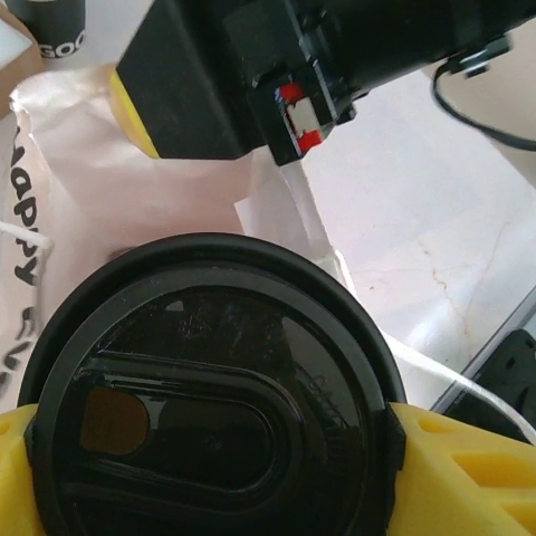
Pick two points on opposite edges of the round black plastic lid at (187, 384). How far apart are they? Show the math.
True size ≈ 8.1 cm
Edge pixels: (24, 384), (400, 384)
Size in the image = 400 − 24 = 376 px
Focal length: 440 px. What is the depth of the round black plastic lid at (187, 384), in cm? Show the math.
Depth = focal length × true size ÷ size in the image = 440 × 8.1 ÷ 376 = 9.5 cm
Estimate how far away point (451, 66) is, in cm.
13.3
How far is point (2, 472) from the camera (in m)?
0.07
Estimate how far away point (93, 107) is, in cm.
18.1
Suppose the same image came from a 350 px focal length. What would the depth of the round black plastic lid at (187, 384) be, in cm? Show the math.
Depth = focal length × true size ÷ size in the image = 350 × 8.1 ÷ 376 = 7.5 cm
